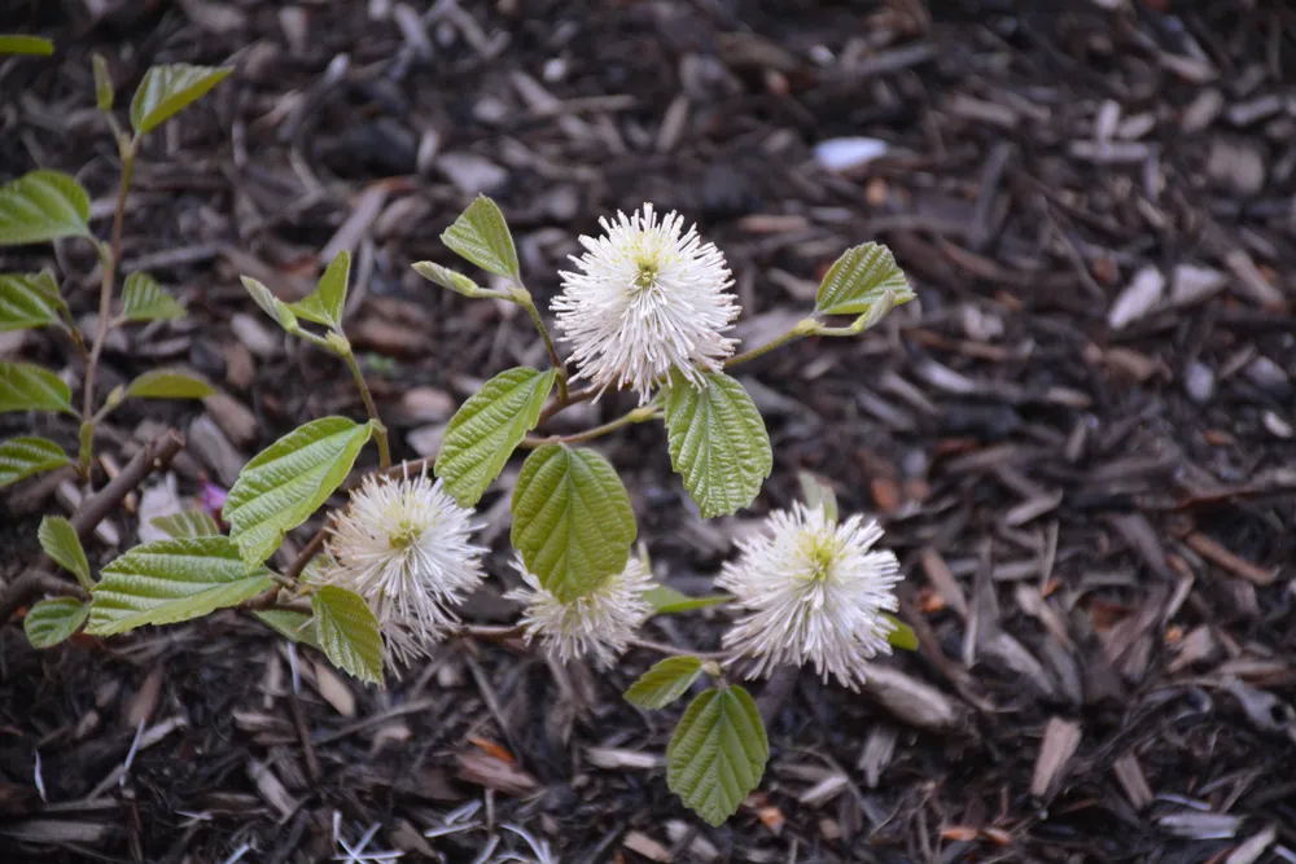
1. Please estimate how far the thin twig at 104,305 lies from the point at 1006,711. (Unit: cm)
approx 26.6 centimetres
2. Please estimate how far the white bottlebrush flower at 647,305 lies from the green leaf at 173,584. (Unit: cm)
approx 12.1 centimetres
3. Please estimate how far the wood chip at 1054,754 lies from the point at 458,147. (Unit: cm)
approx 30.1 centimetres
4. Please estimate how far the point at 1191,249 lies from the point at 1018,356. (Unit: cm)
approx 9.0 centimetres
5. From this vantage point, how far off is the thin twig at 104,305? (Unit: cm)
Roughly 41.4 centimetres.
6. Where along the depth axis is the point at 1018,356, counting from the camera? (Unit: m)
About 0.548 metres from the camera.
